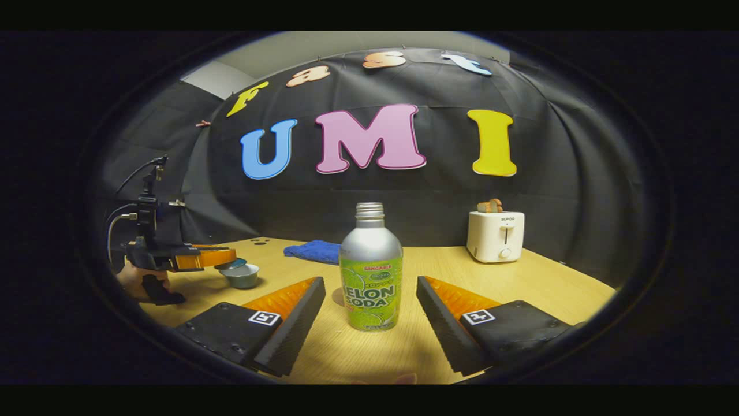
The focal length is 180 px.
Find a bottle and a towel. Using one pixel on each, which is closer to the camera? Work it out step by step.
Bottle: at (370, 252), depth ≈ 16.0 cm
Towel: at (319, 252), depth ≈ 48.9 cm
Depths: 16.0 < 48.9
Closer: bottle
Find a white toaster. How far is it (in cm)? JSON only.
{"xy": [496, 227], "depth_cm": 33.9}
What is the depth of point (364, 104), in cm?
46.3
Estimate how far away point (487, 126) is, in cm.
39.2
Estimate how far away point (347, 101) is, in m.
0.47
